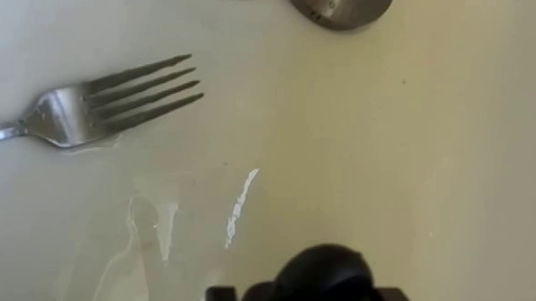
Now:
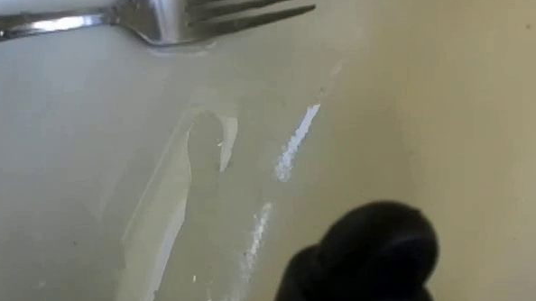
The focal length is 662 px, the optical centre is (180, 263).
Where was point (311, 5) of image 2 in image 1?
[200, 94]
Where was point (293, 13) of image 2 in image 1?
[185, 102]
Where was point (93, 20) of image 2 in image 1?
[4, 134]
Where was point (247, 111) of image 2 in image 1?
[160, 193]
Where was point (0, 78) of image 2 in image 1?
out of view
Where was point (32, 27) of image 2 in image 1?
out of view
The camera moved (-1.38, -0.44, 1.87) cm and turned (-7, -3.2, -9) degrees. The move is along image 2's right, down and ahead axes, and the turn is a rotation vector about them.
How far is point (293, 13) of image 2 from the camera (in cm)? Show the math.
Match in image 1: (185, 102)
Lens distortion: small
With the camera's turn undone = (185, 102) rotated by (7, 3.2, 9) degrees = (256, 19)
Disparity in x = 256 - 293 = -37 px
Pixels from centre = 256 - 180 = 76 px
Depth = (focal length × move right - pixels from centre × move ahead) / disparity = (662 × (-1.38) - 76 × 1.87) / (-37) = (-913.56 - 142.12) / (-37) = -1055.68 / (-37) = 28.5 cm
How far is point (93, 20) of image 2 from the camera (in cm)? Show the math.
Match in image 1: (4, 134)
Lens distortion: small
With the camera's turn undone = (4, 134) rotated by (7, 3.2, 9) degrees = (67, 26)
Disparity in x = 67 - 93 = -26 px
Pixels from centre = 67 - 180 = -113 px
Depth = (focal length × move right - pixels from centre × move ahead) / disparity = (662 × (-1.38) - (-113) × 1.87) / (-26) = (-913.56 - (-211.31)) / (-26) = -702.25 / (-26) = 27.0 cm
